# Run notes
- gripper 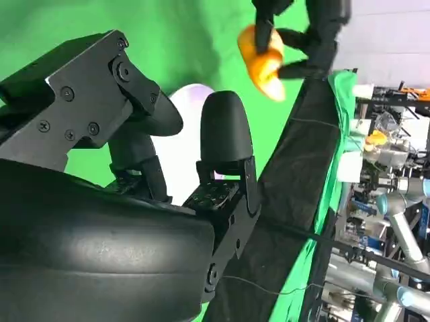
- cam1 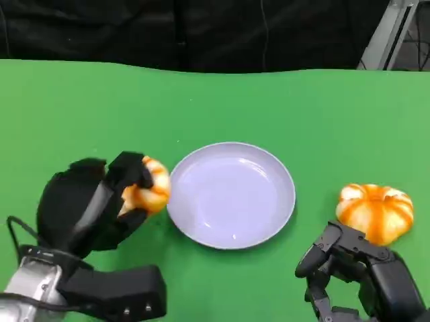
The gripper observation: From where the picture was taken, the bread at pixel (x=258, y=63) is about 30.8cm away.
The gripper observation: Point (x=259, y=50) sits 30.5cm from the camera.
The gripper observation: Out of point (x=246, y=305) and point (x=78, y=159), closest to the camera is point (x=78, y=159).
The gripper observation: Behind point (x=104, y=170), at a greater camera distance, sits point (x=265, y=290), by 48.7cm.
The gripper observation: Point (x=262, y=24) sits 28.6cm from the camera.
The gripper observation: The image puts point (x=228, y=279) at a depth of 79.2cm.
